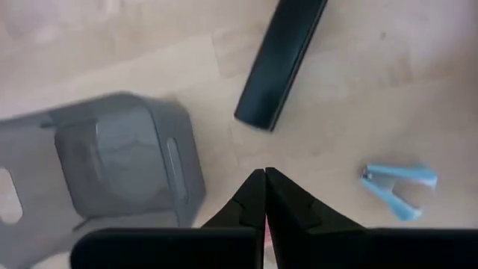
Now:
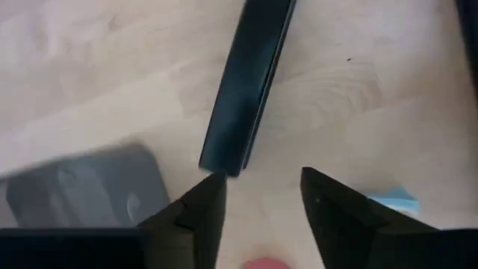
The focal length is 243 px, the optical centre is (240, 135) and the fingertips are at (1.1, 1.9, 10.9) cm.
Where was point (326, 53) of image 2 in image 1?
[361, 28]
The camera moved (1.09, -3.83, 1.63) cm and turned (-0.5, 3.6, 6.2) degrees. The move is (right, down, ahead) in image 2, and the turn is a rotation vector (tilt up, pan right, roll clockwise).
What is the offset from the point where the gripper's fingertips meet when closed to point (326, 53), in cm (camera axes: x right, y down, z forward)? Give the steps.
In image 1: (361, 28)
Lens distortion: small
Corrected for the turn = (361, 28) rotated by (0.5, -3.6, -6.2) degrees = (331, 17)
Parallax in y = 17 − 53 = -36 px
Pixels from centre = 17 − 135 = -118 px
Depth = (focal length × move down − pixels from centre × move ahead) / parallax = (243 × (-3.83) − (-118) × 1.63) / (-36) = (-930.69 − (-192.34)) / (-36) = -738.35 / (-36) = 20.5 cm
Right of the camera = (x − centre x) × depth / focal length = (326 − 240) × 20.5 / 243 = 7.3 cm
Down from the camera = (y − centre y) × depth / focal length = (53 − 135) × 20.5 / 243 = -6.9 cm
Offset = (right, down, depth) − fingertips = (7.3, -6.9, 20.5) − (1.1, 1.9, 10.9) = (6.2, -8.8, 9.6) cm
Would the fingertips close on that exact spot? no
